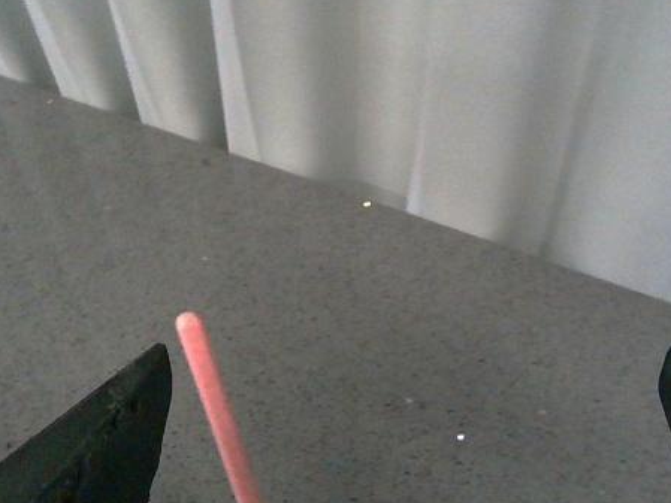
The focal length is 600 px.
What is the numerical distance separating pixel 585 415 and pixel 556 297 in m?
0.106

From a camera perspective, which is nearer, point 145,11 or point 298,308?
point 298,308

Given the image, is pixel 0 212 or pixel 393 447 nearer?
pixel 393 447

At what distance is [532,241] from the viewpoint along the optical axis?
0.532 m

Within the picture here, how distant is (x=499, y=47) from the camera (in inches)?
16.14

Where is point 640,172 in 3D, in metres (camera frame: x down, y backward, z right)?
(-0.057, -0.417, 0.220)

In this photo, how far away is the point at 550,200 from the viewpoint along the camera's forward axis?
0.506 metres

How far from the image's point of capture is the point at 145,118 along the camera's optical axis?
66.6 centimetres

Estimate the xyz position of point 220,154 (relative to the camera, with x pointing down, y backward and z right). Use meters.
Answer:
(-0.104, -0.639, -0.123)

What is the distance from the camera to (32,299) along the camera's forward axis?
1.596 ft

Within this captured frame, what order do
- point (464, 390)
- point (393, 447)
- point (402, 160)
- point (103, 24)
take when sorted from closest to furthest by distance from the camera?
point (393, 447) → point (464, 390) → point (402, 160) → point (103, 24)

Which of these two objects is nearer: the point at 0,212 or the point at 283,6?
the point at 283,6

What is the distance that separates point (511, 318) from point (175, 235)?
300 mm

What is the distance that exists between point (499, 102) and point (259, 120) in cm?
25.1

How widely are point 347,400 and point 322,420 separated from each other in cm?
2.2

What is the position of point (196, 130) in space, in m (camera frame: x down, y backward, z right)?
(-0.132, -0.646, -0.150)

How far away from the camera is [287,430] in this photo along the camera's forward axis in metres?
0.388

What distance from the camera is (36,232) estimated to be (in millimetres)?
552

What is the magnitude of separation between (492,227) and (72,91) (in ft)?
1.707

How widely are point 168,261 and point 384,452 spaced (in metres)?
0.252

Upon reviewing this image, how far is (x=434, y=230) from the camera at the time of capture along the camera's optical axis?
530 millimetres

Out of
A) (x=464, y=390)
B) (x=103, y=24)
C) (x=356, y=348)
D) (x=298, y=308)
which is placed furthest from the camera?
(x=103, y=24)

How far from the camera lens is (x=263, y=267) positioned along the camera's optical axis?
505 millimetres
